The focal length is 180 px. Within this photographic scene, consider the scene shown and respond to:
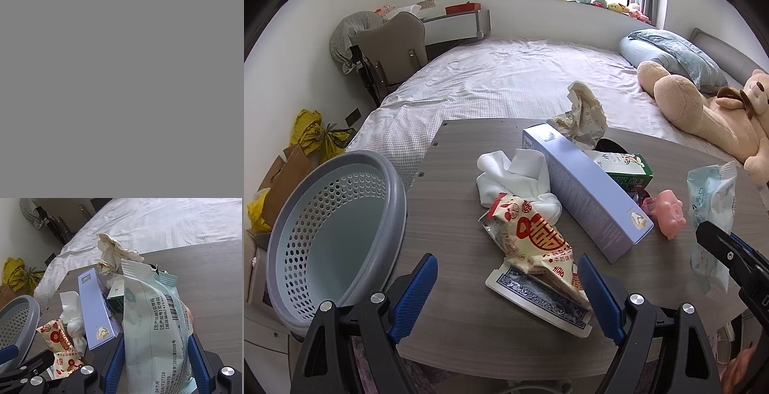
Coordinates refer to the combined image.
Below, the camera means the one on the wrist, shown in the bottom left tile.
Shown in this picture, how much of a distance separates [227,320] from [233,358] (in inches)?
1.78

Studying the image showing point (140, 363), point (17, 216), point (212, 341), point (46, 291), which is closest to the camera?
point (140, 363)

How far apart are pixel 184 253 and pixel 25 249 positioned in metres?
1.637

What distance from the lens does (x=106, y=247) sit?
10.07 inches

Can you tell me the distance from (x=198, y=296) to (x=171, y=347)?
128 millimetres

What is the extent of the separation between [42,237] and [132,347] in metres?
1.862

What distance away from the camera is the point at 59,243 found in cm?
183.5

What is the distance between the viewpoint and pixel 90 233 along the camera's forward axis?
858mm

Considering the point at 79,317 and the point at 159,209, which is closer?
the point at 79,317

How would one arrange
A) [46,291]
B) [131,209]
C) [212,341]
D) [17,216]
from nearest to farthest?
[212,341]
[46,291]
[131,209]
[17,216]

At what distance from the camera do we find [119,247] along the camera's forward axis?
24.2 cm

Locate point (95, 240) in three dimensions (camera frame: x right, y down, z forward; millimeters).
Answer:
(-121, -244, 753)

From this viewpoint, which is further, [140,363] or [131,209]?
[131,209]

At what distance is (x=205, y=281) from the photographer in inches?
8.39

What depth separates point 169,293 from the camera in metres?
0.114

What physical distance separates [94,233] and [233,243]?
720 millimetres

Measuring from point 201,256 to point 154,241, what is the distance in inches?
11.72

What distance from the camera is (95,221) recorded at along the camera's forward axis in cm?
98.8

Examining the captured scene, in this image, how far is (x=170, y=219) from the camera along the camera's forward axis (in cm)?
59.6

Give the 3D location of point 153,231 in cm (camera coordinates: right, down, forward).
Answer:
(10.8, -22.6, 57.5)

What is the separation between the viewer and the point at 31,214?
4.499ft

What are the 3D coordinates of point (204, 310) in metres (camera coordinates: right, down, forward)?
(0.097, 0.017, 0.186)

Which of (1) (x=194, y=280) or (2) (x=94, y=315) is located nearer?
(2) (x=94, y=315)
